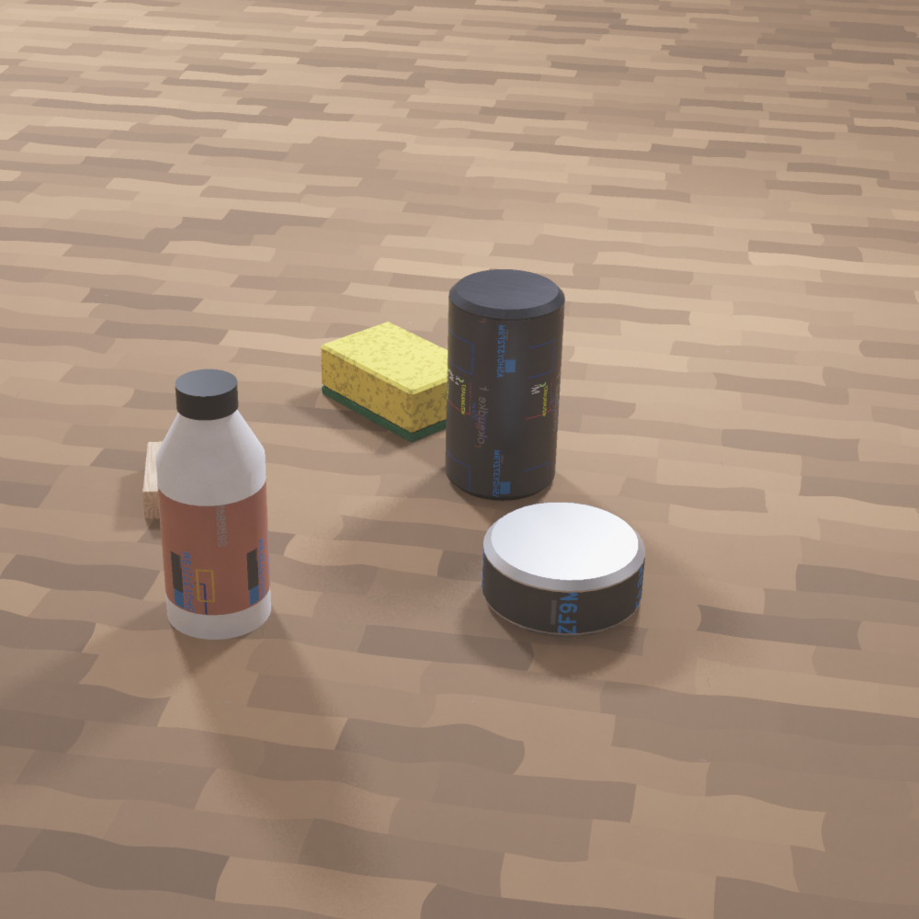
The bottle at [213, 512] closer than 50 cm to the lens?
[A] No
[B] Yes
Answer: [A] No
Depth reading at the sponge at [389, 380]?
[A] 103 cm
[B] 63 cm
[C] 278 cm
[D] 169 cm
Answer: [A] 103 cm
How far from the camera would you say the spot at pixel [271, 505] is?
[A] 297 cm
[B] 96 cm
[C] 204 cm
[D] 140 cm
Answer: [B] 96 cm
